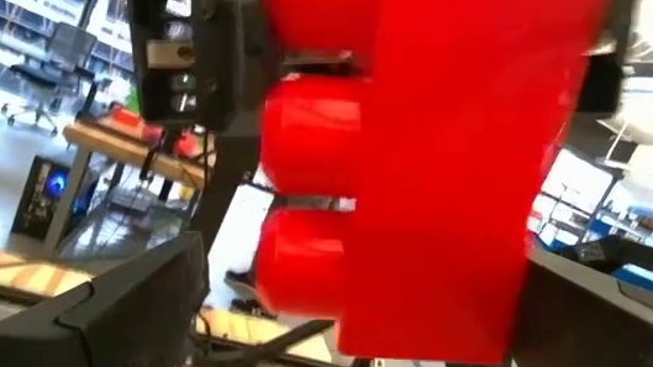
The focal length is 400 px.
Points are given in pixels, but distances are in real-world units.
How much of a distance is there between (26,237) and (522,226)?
2.673 meters

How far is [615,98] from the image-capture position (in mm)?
154

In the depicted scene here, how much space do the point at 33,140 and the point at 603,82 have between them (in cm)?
449.3

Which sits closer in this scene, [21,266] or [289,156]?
[289,156]

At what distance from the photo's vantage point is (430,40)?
73 mm

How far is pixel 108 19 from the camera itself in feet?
12.877

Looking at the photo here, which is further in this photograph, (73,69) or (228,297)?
(73,69)

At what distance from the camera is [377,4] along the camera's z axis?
76mm

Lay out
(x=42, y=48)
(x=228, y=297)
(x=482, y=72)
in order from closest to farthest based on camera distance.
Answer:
(x=482, y=72)
(x=228, y=297)
(x=42, y=48)

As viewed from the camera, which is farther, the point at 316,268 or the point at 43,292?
the point at 43,292

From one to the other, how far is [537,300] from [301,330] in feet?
2.098

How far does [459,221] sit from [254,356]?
0.659 m

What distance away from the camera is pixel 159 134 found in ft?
6.363

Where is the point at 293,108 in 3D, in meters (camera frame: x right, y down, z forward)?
(-0.007, -0.015, 0.082)

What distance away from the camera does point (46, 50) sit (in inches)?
149.08

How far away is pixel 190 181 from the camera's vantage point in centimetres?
176.7

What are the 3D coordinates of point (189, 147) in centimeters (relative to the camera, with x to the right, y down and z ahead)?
(-70.0, -18.3, 200.5)

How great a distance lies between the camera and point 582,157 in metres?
4.749

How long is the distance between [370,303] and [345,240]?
0.015 m

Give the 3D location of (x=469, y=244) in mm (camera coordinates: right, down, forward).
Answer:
(30, 13, 84)

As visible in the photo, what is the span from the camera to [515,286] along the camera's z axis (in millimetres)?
88

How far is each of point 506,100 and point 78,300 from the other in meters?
0.084

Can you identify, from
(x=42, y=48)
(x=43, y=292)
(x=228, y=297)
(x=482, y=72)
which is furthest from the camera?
(x=42, y=48)
